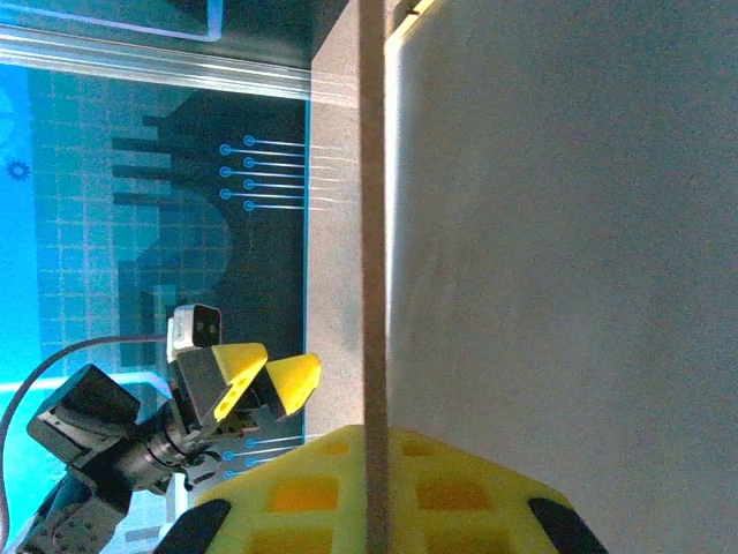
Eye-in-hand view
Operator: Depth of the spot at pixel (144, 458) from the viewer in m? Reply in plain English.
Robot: Relative to the camera, the spot at pixel (144, 458) sits at a depth of 0.401m.
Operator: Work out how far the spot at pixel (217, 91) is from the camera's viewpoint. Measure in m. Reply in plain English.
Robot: Along the camera's viewing axis, the spot at pixel (217, 91) is 0.746m out.
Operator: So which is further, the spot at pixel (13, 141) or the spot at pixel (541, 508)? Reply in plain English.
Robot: Comparing how far the spot at pixel (13, 141) and the spot at pixel (541, 508) are from the camera, the farther is the spot at pixel (13, 141).
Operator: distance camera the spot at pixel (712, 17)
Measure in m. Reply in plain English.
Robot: The distance from the camera to the spot at pixel (712, 17) is 0.142m.
